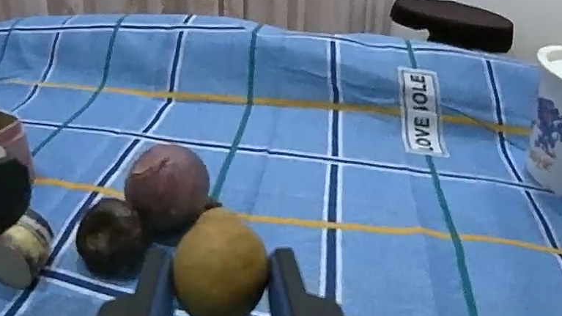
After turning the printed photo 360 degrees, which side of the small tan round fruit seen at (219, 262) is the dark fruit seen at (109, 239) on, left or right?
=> Left
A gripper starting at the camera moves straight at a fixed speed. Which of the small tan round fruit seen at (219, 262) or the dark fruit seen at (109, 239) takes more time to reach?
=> The dark fruit
